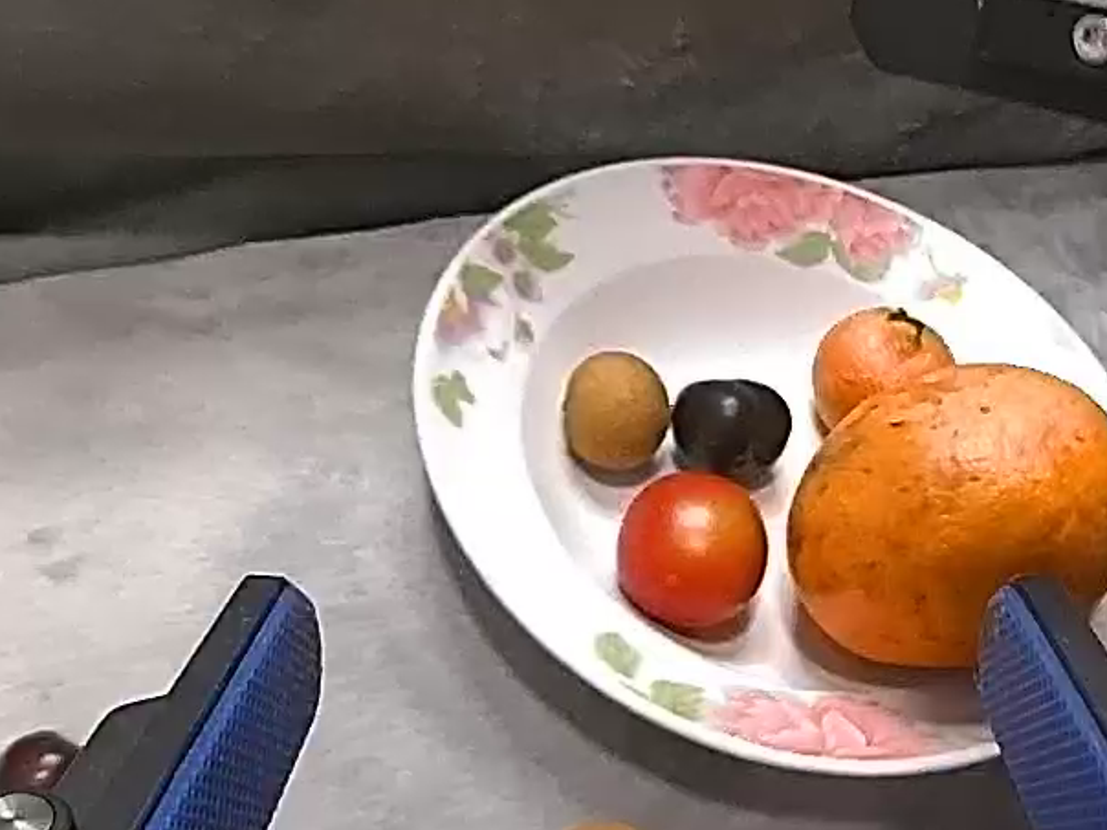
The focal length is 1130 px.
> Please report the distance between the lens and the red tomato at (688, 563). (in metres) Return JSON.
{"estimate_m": 0.217}
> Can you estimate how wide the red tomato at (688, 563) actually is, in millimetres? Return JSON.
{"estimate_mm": 30}
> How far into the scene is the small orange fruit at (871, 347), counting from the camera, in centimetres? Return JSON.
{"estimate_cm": 26.9}
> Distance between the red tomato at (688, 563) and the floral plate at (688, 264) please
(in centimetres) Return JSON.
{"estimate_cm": 10.4}
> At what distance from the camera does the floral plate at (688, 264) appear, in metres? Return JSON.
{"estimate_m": 0.301}
